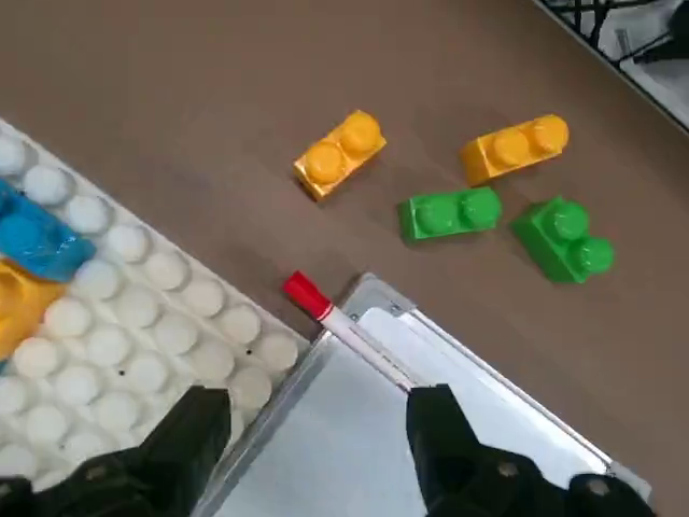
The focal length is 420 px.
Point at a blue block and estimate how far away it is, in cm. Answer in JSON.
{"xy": [37, 239], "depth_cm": 23.0}
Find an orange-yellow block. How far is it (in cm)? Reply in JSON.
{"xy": [498, 153], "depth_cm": 29.3}
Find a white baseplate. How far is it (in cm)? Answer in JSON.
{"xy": [146, 325], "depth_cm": 27.8}
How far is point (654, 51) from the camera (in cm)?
36.0
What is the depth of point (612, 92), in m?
0.360
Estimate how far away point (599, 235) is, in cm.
35.5
